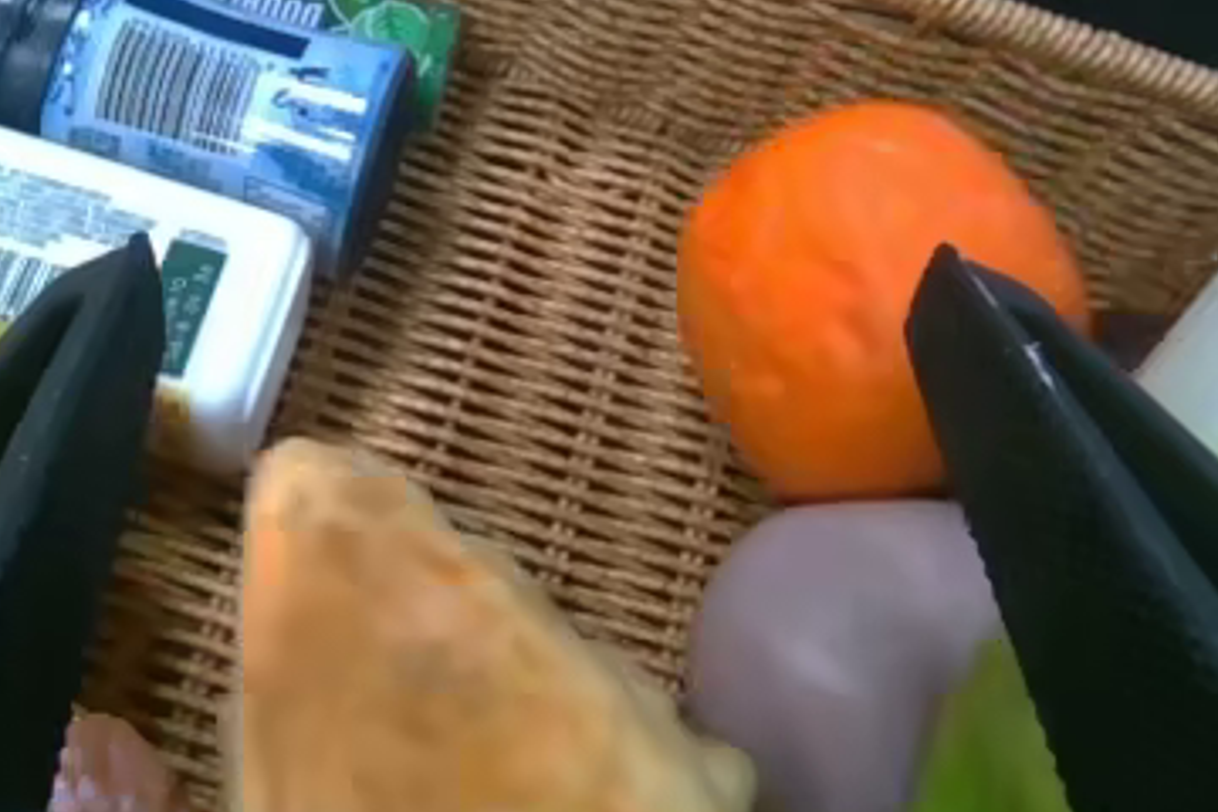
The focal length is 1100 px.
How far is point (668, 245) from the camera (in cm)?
25.9
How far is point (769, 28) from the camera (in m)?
0.24
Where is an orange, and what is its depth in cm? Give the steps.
Pixel: (861, 299)
Edge pixels: (725, 421), (1013, 170)
Size in the image = sqrt((1013 - 725)^2 + (421 - 170)^2) = 382 px
Actual size ≈ 7.0 cm
Distance from the camera = focal length * actual size / size in the image = 1100 * 7.0 / 382 = 20.2 cm
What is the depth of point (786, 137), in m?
0.22
